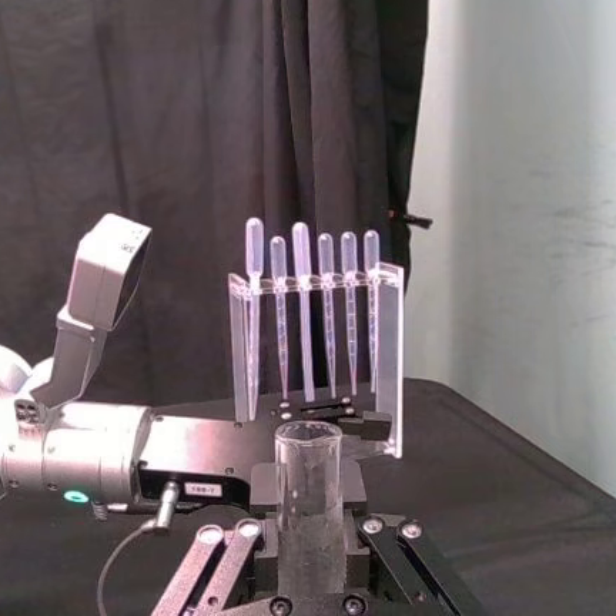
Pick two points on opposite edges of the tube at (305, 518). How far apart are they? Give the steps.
True size ≈ 1.7 cm
Endpoints: (277, 518), (343, 518)
Apparent size = 343 − 277 = 66 px
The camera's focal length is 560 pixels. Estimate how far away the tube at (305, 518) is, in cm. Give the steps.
Depth = focal length × true size ÷ apparent size = 560 × 1.7 ÷ 66 = 14.4 cm
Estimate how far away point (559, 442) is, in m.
0.951
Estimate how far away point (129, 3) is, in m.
1.097
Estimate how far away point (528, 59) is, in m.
0.940
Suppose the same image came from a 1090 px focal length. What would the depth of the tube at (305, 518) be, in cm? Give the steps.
Depth = focal length × true size ÷ apparent size = 1090 × 1.7 ÷ 66 = 28.1 cm
